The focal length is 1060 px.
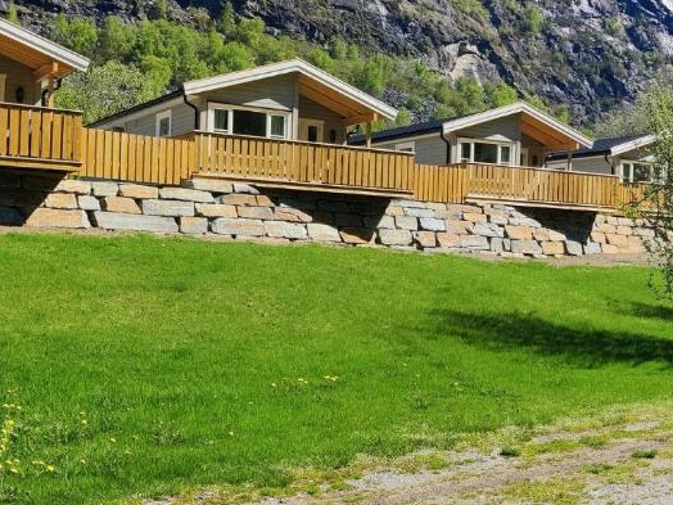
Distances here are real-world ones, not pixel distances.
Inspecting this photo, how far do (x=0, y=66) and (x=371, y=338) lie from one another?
14038mm

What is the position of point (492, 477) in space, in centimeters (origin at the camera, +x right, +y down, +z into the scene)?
(156, 224, 1057)

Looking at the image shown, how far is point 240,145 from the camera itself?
2779cm

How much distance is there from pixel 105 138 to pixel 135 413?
1444 cm

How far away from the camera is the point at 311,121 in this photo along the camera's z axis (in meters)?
34.1

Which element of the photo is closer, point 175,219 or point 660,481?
point 660,481

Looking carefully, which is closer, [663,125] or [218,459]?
[218,459]

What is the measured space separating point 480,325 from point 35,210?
10768 mm

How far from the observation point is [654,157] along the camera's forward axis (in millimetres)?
21791

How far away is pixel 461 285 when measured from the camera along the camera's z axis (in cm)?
2411

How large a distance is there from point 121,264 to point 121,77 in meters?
55.4

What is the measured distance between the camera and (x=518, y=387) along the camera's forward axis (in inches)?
638

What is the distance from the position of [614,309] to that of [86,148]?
1325 cm

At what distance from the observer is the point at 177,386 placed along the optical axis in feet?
45.6

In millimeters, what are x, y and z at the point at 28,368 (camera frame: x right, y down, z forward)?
(-4023, 1511, 13891)

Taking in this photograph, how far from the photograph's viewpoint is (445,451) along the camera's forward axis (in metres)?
11.9

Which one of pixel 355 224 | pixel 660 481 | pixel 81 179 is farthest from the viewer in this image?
pixel 355 224

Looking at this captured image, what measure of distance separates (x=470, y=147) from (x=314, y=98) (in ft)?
25.5

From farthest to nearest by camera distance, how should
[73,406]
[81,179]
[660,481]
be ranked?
1. [81,179]
2. [73,406]
3. [660,481]

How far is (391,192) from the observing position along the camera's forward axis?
29.9 meters

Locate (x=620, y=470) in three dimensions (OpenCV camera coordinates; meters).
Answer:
(2.90, 2.22, 10.77)

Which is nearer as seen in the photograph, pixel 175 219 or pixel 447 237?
pixel 175 219

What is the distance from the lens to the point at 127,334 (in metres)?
16.4
